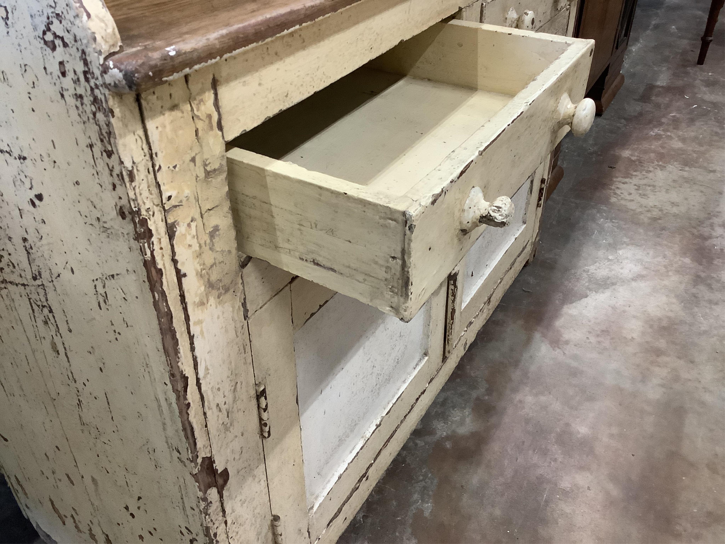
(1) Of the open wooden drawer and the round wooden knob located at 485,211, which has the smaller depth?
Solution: The round wooden knob.
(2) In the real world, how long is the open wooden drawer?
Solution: 53.4 centimetres.
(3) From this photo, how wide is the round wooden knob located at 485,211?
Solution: 4.4 centimetres.
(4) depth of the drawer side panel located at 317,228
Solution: 100.0 centimetres.
